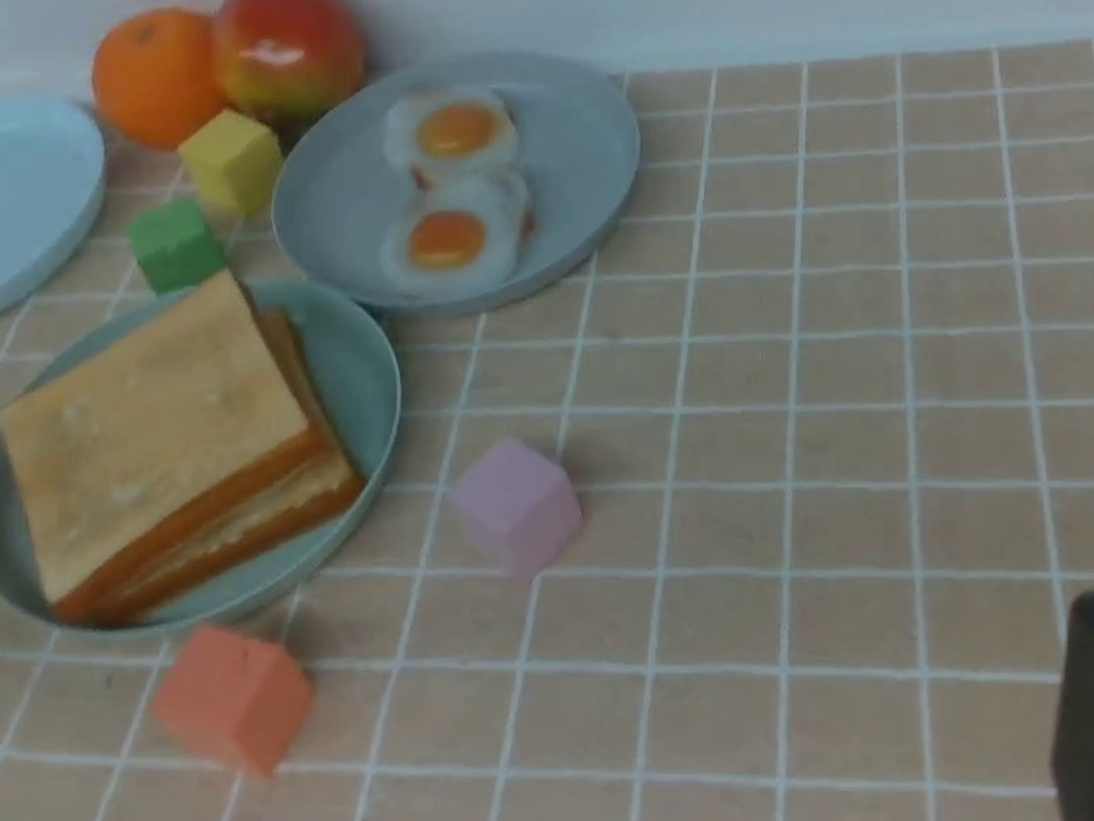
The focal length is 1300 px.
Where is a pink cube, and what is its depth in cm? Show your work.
Location: (514, 496)
Opposite edges: (476, 464), (560, 548)
Span in the image = √((560 − 476)² + (548 − 464)²) = 119 px
True span ≈ 4.5 cm
Distance from the camera = focal length × true span / span in the image = 1300 × 4.5 / 119 = 49.2 cm
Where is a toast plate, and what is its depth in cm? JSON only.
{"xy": [354, 369], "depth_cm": 58.3}
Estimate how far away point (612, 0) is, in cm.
68.9
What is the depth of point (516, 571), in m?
0.496
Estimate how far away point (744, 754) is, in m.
0.440
